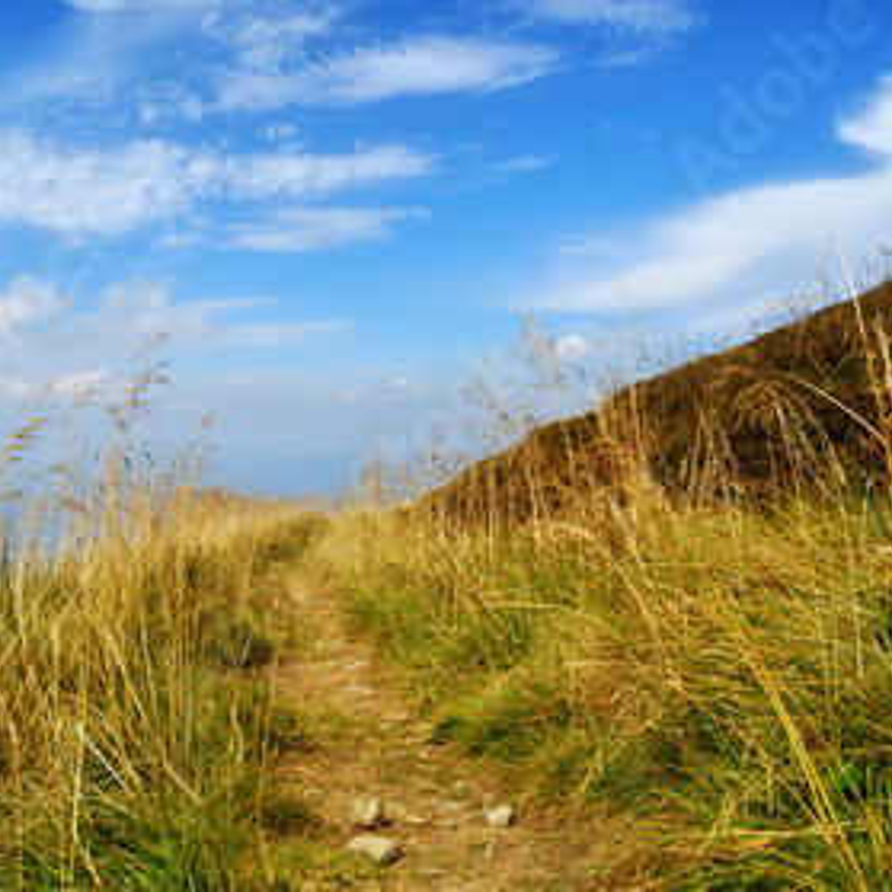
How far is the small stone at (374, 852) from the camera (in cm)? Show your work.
Edge pixels: (353, 837), (399, 858)
True size ~ 16.4 cm
Size in the image = sqrt((399 - 353)**2 + (858 - 837)**2) = 51 px
Focal length ~ 840 px
Depth = focal length * true size / size in the image = 840 * 16.4 / 51 = 270.1 cm
